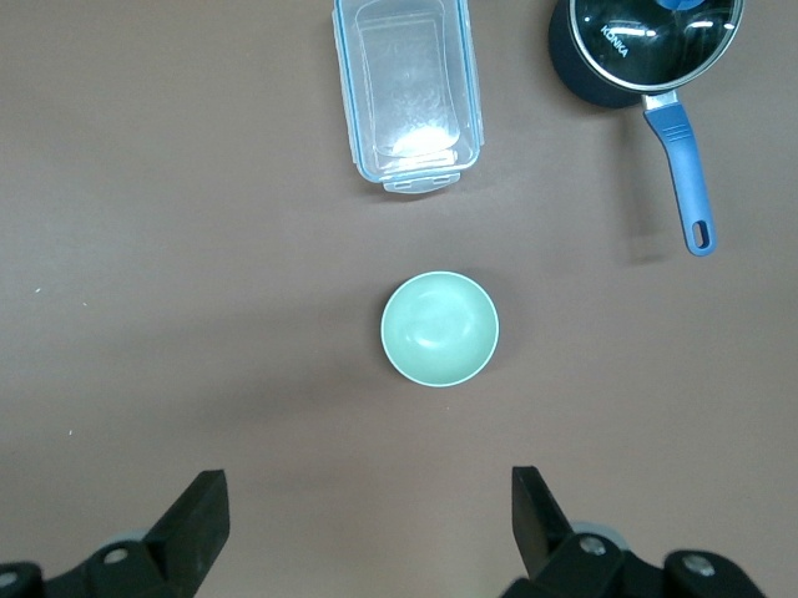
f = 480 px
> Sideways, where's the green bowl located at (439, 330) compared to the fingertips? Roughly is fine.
61 millimetres right
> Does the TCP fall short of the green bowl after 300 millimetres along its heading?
yes
